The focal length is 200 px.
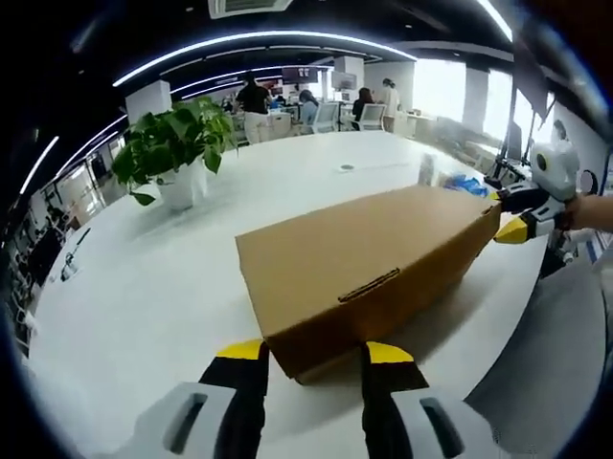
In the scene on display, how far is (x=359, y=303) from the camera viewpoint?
98 millimetres

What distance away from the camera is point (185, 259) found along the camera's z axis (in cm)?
31.9

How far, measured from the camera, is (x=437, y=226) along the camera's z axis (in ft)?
0.474

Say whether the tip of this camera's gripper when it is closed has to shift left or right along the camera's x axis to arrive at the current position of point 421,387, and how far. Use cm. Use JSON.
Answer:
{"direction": "right", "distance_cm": 4.3}

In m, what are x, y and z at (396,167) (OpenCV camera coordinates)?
(0.270, -0.278, 0.605)

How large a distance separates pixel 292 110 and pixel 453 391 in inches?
139.61

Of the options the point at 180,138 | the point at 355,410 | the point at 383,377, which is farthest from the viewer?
the point at 180,138

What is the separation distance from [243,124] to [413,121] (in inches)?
143.47

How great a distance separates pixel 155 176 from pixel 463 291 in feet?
2.107

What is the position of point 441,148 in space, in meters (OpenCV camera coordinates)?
(2.696, -2.190, 3.339)

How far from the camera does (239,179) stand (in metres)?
0.569

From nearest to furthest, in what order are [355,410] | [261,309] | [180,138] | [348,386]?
[261,309], [355,410], [348,386], [180,138]

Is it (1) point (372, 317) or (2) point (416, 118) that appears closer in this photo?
(1) point (372, 317)

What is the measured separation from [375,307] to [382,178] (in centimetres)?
51.1

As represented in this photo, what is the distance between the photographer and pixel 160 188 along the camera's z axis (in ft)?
1.285

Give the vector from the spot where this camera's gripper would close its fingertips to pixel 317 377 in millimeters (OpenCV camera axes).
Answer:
(4, 85, 60)

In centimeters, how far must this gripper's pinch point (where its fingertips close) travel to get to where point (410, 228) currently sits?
10.5

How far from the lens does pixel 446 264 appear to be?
0.135 m

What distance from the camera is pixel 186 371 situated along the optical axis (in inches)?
6.96

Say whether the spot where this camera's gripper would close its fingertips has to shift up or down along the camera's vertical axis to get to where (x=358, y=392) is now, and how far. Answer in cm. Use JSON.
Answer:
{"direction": "down", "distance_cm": 9.8}

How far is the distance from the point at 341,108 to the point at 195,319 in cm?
365.4

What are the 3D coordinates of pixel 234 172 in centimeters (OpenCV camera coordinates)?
(-28.4, -26.9, 62.4)

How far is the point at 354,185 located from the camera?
49.8 cm

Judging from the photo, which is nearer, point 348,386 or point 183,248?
point 348,386

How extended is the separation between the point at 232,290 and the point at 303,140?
0.885 meters

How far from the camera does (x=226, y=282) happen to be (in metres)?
0.281

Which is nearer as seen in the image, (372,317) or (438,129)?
(372,317)
